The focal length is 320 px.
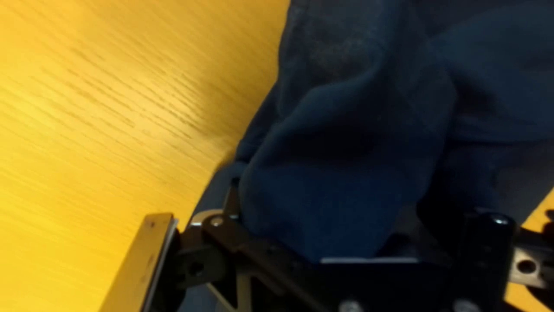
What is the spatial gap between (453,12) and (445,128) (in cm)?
4.7

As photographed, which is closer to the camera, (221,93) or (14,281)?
(221,93)

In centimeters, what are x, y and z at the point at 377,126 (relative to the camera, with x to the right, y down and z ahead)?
(4.0, -1.2, 12.5)

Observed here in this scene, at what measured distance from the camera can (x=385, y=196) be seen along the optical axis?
12.9 cm

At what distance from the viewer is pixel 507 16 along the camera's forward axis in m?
0.127

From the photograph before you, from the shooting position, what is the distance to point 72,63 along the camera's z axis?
0.140 meters

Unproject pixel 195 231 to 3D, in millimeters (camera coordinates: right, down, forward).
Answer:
(-29, 27, 116)

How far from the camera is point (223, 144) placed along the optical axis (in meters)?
0.165

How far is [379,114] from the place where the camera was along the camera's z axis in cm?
12.3

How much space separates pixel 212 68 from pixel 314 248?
9.0 centimetres

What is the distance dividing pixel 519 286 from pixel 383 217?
0.195 metres

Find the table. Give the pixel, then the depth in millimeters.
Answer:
(108, 108), 152 millimeters

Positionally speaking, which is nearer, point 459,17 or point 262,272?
point 262,272

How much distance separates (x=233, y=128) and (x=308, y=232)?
0.217ft

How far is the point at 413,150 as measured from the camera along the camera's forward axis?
130 millimetres

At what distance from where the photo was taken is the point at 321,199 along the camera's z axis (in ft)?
0.409

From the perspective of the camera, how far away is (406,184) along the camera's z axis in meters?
0.131

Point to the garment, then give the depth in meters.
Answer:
(346, 151), 0.124 meters

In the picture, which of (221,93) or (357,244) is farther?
(221,93)
